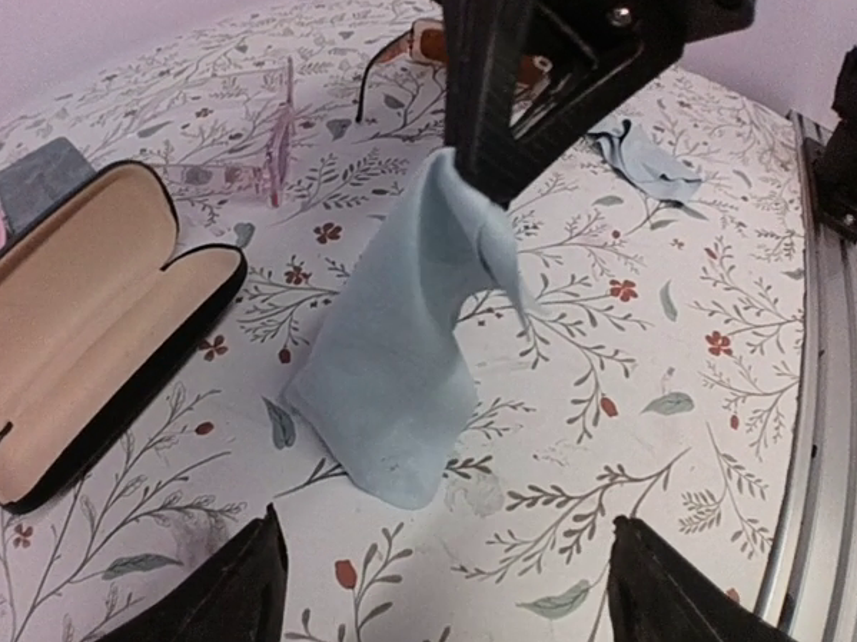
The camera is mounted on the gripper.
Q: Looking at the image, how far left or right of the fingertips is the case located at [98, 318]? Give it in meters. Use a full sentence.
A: Centering the tool tip on the case located at [98, 318] calls for a sideways translation of 0.169 m left.
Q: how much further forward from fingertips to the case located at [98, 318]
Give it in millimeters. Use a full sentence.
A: For the fingertips to be even with the case located at [98, 318], the arm must advance 111 mm.
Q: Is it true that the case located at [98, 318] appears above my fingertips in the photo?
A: Yes.
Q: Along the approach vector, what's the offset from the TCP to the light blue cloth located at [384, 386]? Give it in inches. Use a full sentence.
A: In the pointing direction, the distance still to close between the jaws and the light blue cloth located at [384, 386] is 2.6 in.
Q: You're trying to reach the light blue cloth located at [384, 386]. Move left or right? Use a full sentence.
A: To grasp the light blue cloth located at [384, 386], the jaws have to slide left.
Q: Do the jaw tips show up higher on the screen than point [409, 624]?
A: Yes.
